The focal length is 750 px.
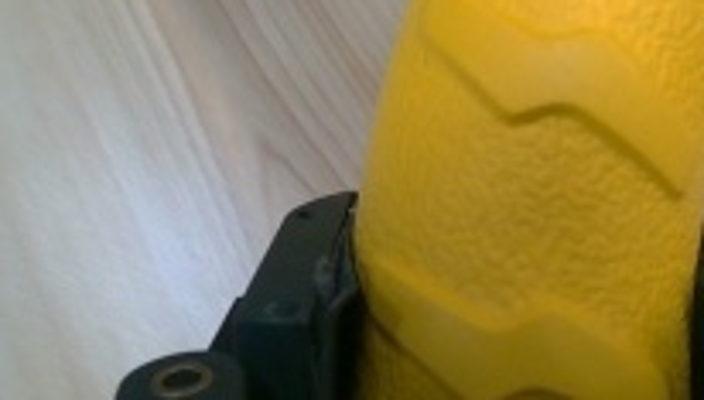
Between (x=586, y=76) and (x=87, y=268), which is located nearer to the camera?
(x=586, y=76)

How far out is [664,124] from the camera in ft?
0.216

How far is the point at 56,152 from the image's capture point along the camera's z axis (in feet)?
0.684

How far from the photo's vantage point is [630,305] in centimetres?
6.8

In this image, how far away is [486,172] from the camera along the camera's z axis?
0.224 ft

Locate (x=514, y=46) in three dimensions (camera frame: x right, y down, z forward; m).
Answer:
(0.015, -0.014, 0.067)

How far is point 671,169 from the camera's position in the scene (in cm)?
6.7

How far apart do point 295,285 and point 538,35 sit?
0.116ft

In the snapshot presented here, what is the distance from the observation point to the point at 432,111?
72mm

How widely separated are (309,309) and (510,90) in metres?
0.029

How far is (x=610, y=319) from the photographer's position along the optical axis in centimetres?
6.8

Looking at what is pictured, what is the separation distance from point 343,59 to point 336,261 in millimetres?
105

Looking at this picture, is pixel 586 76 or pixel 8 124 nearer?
pixel 586 76

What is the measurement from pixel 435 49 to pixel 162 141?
13.7cm

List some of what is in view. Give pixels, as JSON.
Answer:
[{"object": "yellow ring", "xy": [558, 141]}]

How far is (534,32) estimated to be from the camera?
66 mm

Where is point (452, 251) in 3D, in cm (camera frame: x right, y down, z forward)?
(1.0, 0.5, 7.1)
